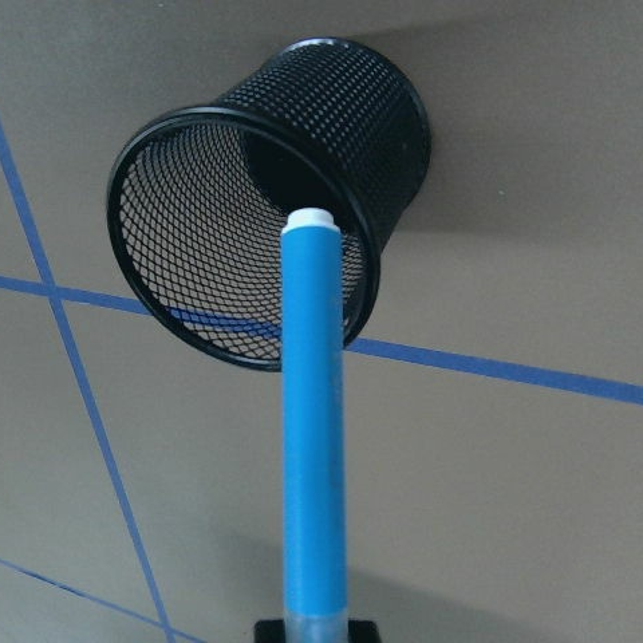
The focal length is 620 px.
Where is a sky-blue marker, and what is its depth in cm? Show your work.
Position in the image: (316, 561)
Opposite edges: (284, 426), (341, 425)
Apparent size = sqrt((341 - 284)^2 + (426 - 425)^2) = 57 px
Actual size: about 1.3 cm
Depth = focal length * actual size / apparent size = 620 * 1.3 / 57 = 14.1 cm
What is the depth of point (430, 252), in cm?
27.0
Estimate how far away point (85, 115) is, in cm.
30.2
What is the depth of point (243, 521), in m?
0.452
